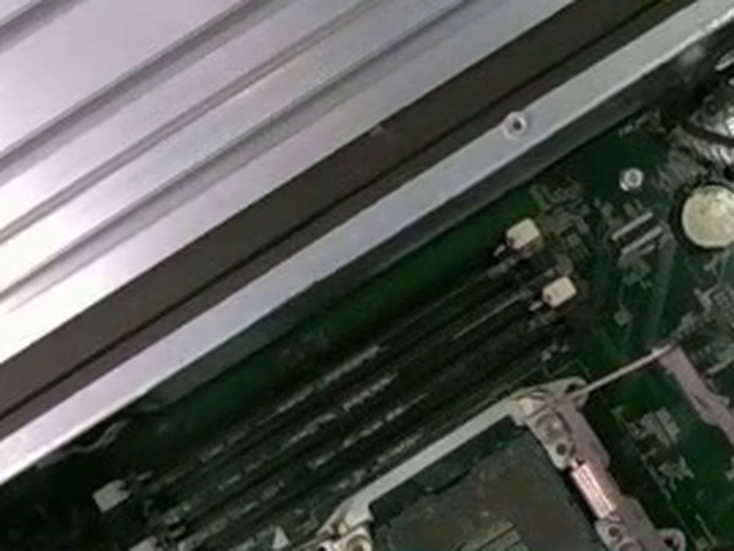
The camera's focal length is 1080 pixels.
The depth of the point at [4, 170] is 15 inches.
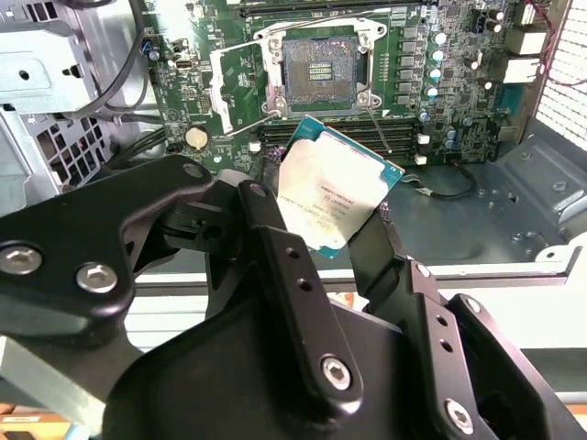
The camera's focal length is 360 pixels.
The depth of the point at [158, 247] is 4 inches.
